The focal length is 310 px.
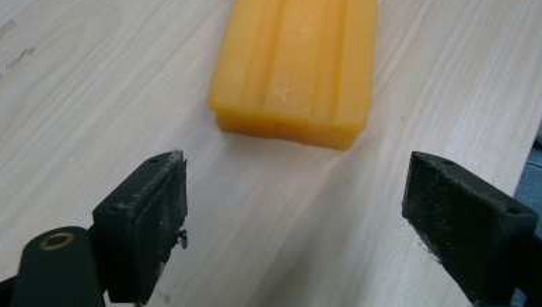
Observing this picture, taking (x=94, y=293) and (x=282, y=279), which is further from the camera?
(x=282, y=279)

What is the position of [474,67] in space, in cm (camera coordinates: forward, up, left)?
(17.2, 4.9, -11.6)

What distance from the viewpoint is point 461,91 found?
16.7cm

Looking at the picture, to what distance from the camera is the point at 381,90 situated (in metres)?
0.168

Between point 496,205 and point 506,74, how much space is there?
0.481ft

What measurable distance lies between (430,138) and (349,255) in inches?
2.95

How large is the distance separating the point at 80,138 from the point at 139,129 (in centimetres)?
3.1

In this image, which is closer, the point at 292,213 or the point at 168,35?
the point at 292,213

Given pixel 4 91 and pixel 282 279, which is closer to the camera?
pixel 282 279

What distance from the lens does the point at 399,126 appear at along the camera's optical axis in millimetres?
161

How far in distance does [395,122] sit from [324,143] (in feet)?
0.142

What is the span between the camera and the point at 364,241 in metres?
0.142

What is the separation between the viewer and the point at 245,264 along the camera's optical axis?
139mm

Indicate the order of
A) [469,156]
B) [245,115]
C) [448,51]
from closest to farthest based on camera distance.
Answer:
1. [245,115]
2. [469,156]
3. [448,51]

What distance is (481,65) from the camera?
0.173m

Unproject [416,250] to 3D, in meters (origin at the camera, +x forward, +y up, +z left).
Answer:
(0.140, -0.045, -0.067)

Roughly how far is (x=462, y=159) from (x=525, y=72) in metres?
0.070

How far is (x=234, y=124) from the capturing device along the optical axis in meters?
0.147

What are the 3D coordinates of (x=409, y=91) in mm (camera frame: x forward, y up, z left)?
(168, 34, -77)

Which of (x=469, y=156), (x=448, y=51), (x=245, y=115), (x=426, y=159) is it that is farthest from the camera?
(x=448, y=51)

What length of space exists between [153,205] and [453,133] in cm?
15.3

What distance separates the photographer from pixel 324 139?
14.5 centimetres

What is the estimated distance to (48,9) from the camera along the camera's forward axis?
18.9 centimetres
